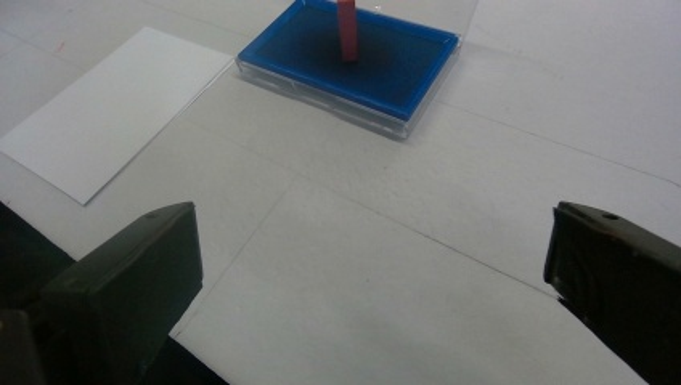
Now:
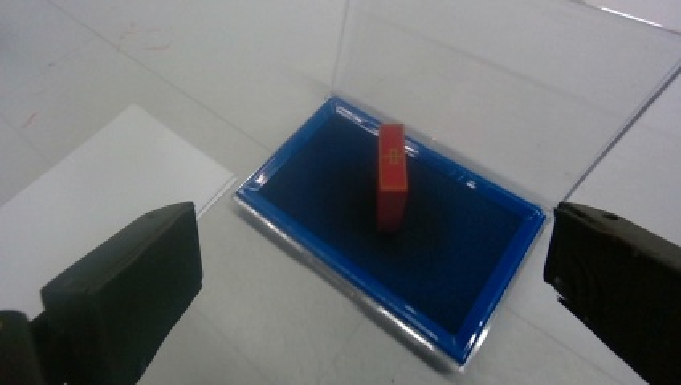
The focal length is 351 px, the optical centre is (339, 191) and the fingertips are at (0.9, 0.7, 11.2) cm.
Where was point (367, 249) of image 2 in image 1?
[337, 72]
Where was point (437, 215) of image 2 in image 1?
[383, 49]
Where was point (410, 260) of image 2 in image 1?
[367, 74]
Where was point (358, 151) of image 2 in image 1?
[324, 22]
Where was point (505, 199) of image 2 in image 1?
[428, 34]
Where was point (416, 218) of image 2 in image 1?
[369, 53]
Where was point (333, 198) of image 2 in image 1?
[309, 49]
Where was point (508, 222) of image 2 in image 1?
[432, 46]
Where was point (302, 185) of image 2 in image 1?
[287, 46]
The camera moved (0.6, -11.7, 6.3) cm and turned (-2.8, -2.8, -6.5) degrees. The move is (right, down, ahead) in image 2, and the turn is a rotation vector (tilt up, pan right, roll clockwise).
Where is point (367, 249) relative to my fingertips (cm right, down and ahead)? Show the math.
In image 1: (337, 72)
Lens distortion: small
With the camera's turn undone = (337, 72) rotated by (2.8, 2.8, 6.5) degrees = (369, 54)
Disparity in y = 54 - 249 = -195 px
Pixels from centre = 54 - 191 = -137 px
Depth = (focal length * move down - pixels from centre * move ahead) / disparity = (351 * (-11.7) - (-137) * 6.3) / (-195) = (-4106.7 - (-863.1)) / (-195) = -3243.6 / (-195) = 16.6 cm
Right of the camera = (x - centre x) * depth / focal length = (367 - 339) * 16.6 / 351 = 1.3 cm
Down from the camera = (y - centre y) * depth / focal length = (249 - 191) * 16.6 / 351 = 2.7 cm
Offset = (right, down, depth) - fingertips = (1.3, 2.7, 16.6) - (0.9, 0.7, 11.2) = (0.4, 2.0, 5.4) cm
Between the fingers? no
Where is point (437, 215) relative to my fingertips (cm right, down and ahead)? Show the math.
In image 1: (383, 49)
Lens distortion: small
With the camera's turn undone = (383, 49) rotated by (2.8, 2.8, 6.5) degrees = (419, 34)
Disparity in y = 34 - 215 = -181 px
Pixels from centre = 34 - 191 = -157 px
Depth = (focal length * move down - pixels from centre * move ahead) / disparity = (351 * (-11.7) - (-157) * 6.3) / (-181) = (-4106.7 - (-989.1)) / (-181) = -3117.6 / (-181) = 17.2 cm
Right of the camera = (x - centre x) * depth / focal length = (437 - 339) * 17.2 / 351 = 4.8 cm
Down from the camera = (y - centre y) * depth / focal length = (215 - 191) * 17.2 / 351 = 1.2 cm
Offset = (right, down, depth) - fingertips = (4.8, 1.2, 17.2) - (0.9, 0.7, 11.2) = (3.9, 0.5, 6.0) cm
Between the fingers? no
